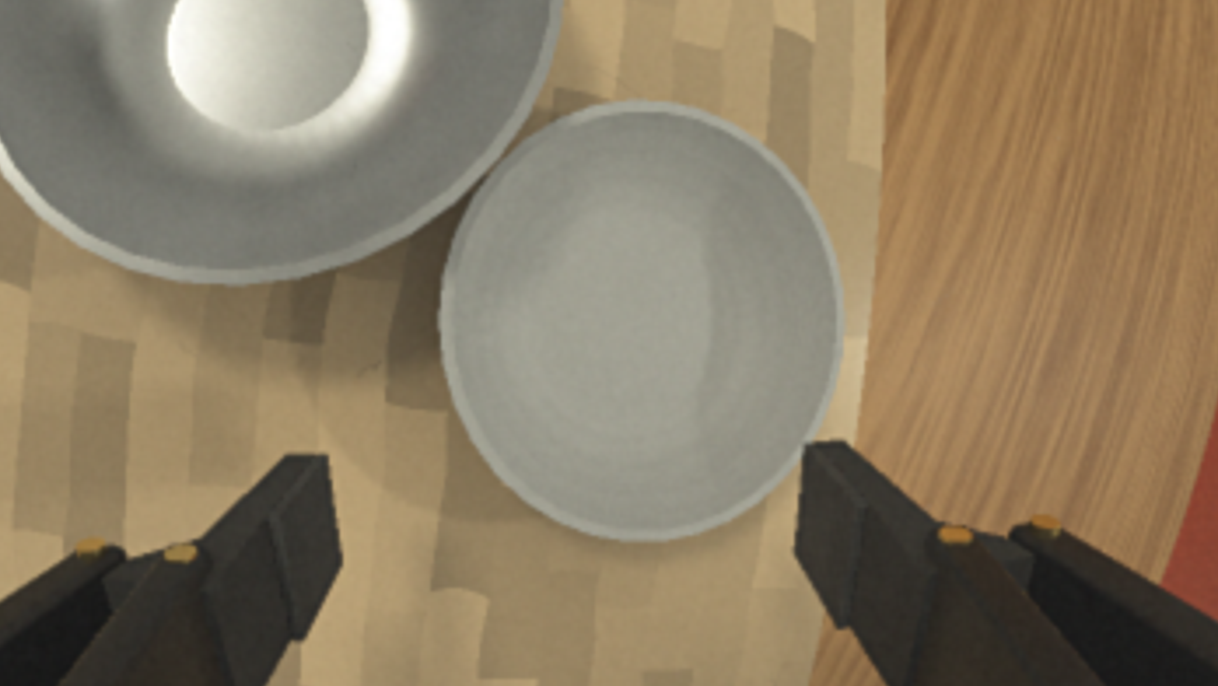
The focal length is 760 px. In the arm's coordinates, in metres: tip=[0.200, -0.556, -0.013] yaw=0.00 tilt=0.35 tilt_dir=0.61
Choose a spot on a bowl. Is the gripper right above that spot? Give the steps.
Bowl: at (642, 320)
Where the gripper would land: (508, 464)
Gap right in the picture ≈ 0.045 m
Gap up in the picture ≈ 0.034 m
Picture right, in the arm's axes = (cos(yaw), sin(yaw)) = (cos(0.00), sin(0.00)) = (1.000, 0.000)
Picture up, in the arm's axes = (-sin(yaw), cos(yaw)) = (0.000, 1.000)
Move = gap right × picture right + gap up × picture up = 0.045 × (1.000, 0.000) + 0.034 × (0.000, 1.000) = (0.045, 0.034) m
Target = tip + move = (0.200, -0.556) + (0.045, 0.034) = (0.245, -0.522) m
Distance to move = √(0.045² + 0.034²) = 0.056 m
Lined up (within 0.02 m)? 0.056 ≥ 0.02, so no
